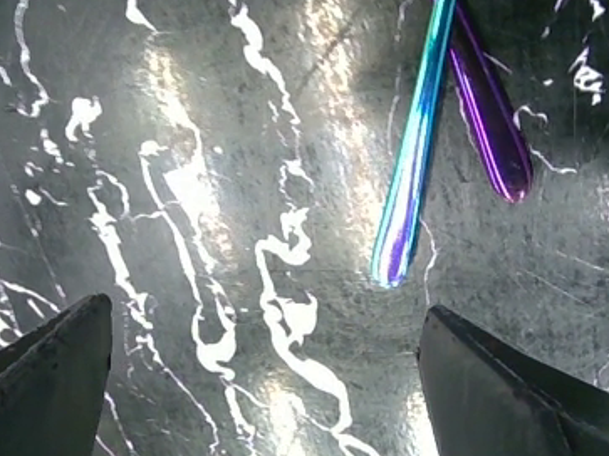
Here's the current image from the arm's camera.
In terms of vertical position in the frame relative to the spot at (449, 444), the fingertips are further up.
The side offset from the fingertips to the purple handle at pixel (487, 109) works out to 6 cm right.
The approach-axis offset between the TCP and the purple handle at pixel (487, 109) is 6 cm.
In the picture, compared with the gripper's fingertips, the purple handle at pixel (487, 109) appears higher.
